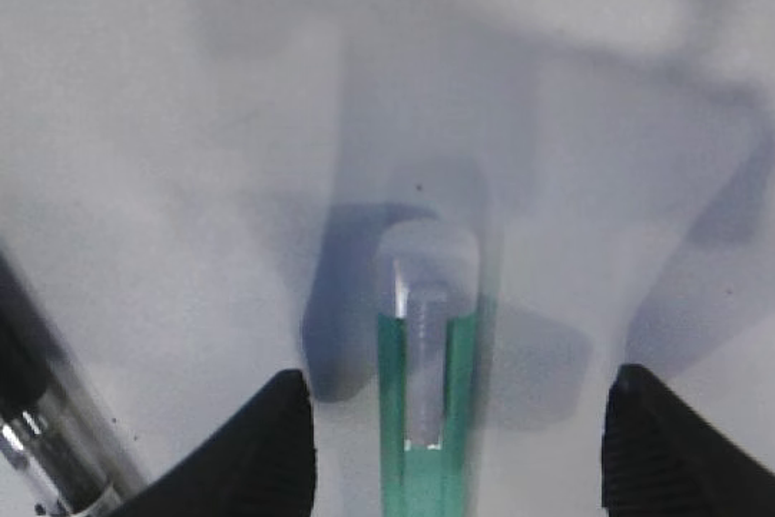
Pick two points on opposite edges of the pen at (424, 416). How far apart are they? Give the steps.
Physical span ≈ 1.5 cm
Edge pixels: (380, 416), (469, 416)
Span in the image = 469 - 380 = 89 px
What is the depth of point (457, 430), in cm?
12.0
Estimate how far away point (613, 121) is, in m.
0.102
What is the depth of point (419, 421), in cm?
11.3
